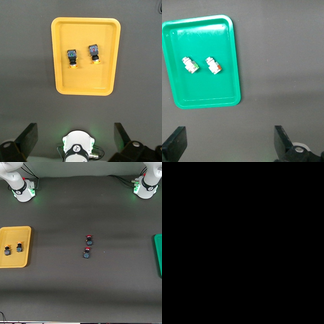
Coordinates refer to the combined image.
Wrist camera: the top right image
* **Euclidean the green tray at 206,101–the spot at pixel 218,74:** 12 centimetres
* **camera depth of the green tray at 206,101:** 60 centimetres
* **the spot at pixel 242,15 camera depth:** 52 centimetres
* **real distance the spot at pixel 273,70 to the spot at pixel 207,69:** 25 centimetres
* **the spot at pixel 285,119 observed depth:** 62 centimetres
